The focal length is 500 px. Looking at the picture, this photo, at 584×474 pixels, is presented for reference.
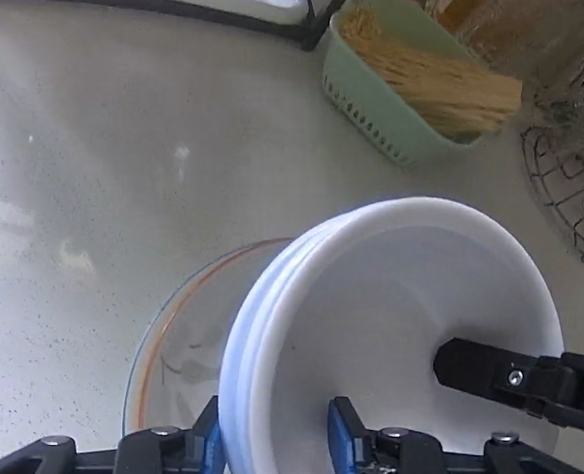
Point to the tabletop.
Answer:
(16, 207)

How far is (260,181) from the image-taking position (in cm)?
31.9

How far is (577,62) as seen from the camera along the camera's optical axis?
451mm

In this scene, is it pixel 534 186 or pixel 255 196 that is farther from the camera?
pixel 534 186

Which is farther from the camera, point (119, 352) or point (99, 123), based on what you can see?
point (99, 123)

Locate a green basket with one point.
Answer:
(377,100)

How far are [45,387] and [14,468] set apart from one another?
147 millimetres

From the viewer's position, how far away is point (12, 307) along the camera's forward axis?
0.715 feet

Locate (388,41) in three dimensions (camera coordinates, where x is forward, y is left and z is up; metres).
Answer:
(0.354, -0.072, 0.150)

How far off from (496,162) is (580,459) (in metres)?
0.283

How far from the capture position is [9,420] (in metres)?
0.190

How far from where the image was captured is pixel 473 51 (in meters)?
0.424

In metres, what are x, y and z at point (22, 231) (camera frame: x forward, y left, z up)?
(0.239, 0.143, 0.006)

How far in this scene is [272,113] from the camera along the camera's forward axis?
0.351 metres

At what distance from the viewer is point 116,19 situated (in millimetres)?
335

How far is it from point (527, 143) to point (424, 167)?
186 millimetres

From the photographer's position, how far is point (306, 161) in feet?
1.127

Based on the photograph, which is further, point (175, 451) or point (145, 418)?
point (145, 418)

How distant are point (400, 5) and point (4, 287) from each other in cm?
36.7
